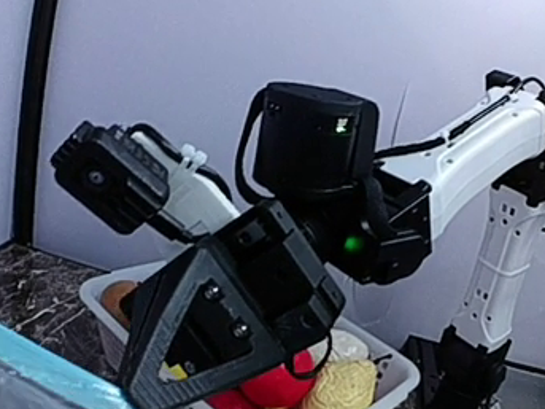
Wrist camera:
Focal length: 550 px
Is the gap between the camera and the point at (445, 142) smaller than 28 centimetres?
no
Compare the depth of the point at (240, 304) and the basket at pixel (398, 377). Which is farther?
the basket at pixel (398, 377)
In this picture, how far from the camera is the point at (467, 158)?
around 40.5 centimetres
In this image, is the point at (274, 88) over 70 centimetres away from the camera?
no
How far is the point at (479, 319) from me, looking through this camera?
around 58.6 centimetres
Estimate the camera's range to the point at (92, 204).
around 25.1 centimetres
